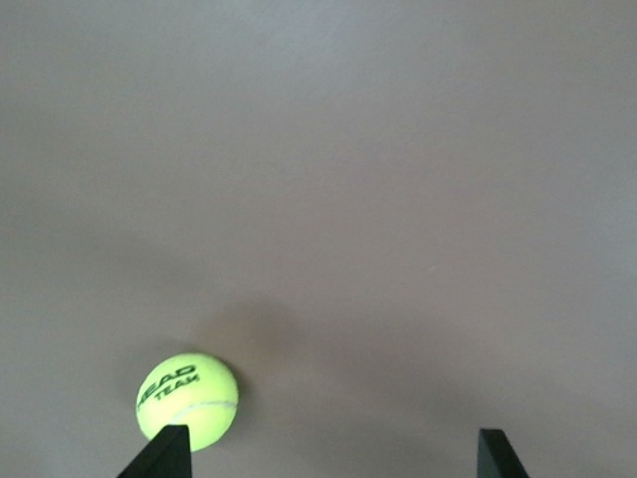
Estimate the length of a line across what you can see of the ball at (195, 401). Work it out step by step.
Physical size ≈ 6.5 cm
Edges: (140, 386), (235, 413)
Size in the image = √((235 - 140)² + (413 - 386)²) = 99 px
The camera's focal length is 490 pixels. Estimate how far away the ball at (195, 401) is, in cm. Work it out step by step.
Depth = focal length × physical size / size in the image = 490 × 6.5 / 99 = 32.2 cm
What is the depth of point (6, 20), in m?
0.326
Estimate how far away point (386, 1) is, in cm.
32.8
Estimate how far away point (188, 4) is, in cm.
32.6
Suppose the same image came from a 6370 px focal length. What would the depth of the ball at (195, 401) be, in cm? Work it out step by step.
Depth = focal length × physical size / size in the image = 6370 × 6.5 / 99 = 418.2 cm
